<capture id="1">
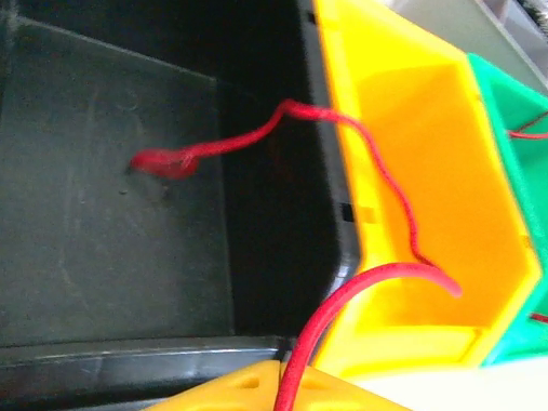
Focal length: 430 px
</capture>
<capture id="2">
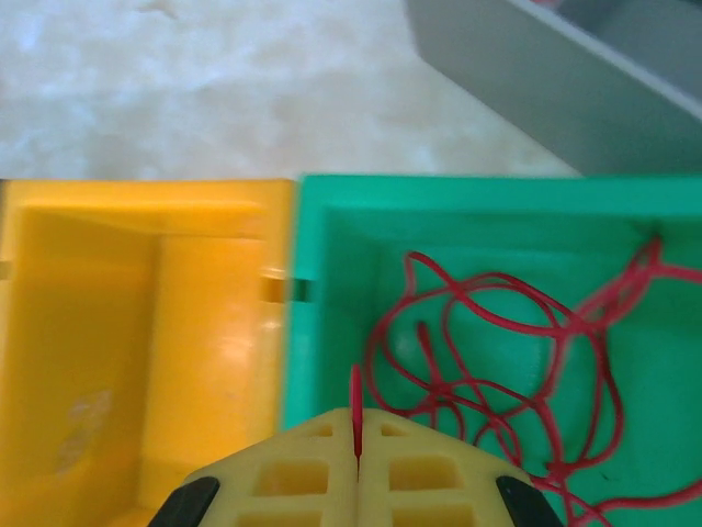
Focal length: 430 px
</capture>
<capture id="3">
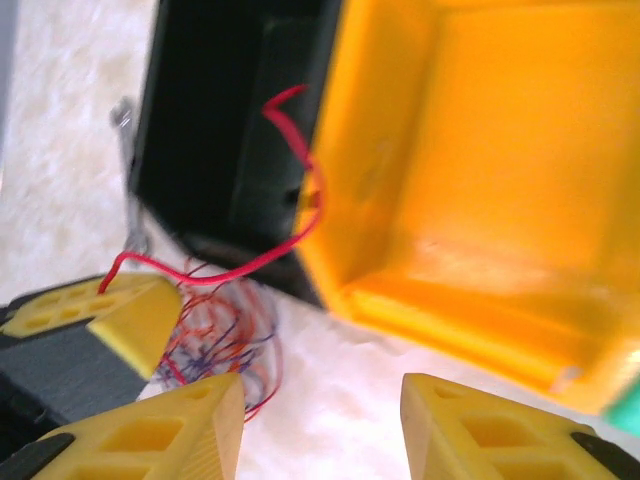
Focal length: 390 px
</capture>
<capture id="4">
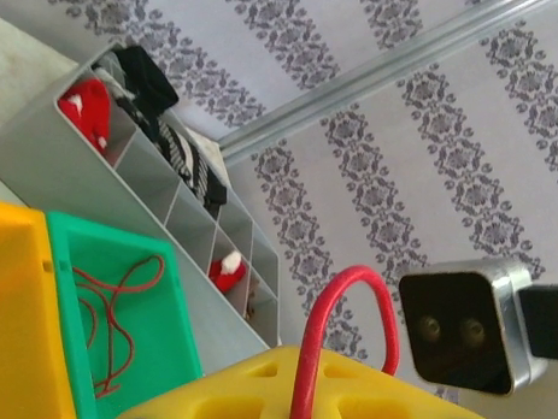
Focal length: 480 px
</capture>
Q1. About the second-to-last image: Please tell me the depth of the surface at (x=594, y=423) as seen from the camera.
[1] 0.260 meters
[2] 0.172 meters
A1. [2] 0.172 meters

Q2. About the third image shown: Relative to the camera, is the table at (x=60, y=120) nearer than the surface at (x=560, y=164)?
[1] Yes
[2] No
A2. [2] No

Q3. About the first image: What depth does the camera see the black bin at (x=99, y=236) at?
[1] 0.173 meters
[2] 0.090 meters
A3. [1] 0.173 meters

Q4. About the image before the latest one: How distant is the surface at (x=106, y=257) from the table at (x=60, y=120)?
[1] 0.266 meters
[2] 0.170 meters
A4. [2] 0.170 meters

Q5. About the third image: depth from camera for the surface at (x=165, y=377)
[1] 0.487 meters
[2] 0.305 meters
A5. [2] 0.305 meters

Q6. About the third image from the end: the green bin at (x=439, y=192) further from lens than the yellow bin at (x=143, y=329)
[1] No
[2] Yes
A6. [1] No

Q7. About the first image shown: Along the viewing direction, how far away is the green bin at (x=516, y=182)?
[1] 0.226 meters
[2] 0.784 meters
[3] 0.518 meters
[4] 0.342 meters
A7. [1] 0.226 meters

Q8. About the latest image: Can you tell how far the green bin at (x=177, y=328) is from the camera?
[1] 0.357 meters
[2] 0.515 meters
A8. [1] 0.357 meters

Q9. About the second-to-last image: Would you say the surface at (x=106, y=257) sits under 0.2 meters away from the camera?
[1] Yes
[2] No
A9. [2] No

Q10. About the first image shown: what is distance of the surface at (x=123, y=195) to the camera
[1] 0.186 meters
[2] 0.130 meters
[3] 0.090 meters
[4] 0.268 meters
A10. [1] 0.186 meters

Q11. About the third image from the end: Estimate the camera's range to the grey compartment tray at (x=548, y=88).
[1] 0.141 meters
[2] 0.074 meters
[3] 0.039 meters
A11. [1] 0.141 meters

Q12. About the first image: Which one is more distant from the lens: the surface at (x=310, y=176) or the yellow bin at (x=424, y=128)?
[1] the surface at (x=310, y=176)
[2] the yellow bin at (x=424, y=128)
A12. [2] the yellow bin at (x=424, y=128)

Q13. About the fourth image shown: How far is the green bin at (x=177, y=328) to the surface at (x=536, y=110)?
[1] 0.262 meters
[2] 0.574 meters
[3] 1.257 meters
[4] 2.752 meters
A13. [2] 0.574 meters

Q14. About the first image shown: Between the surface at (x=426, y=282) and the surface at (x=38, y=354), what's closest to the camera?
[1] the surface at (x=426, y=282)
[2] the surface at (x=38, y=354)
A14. [2] the surface at (x=38, y=354)

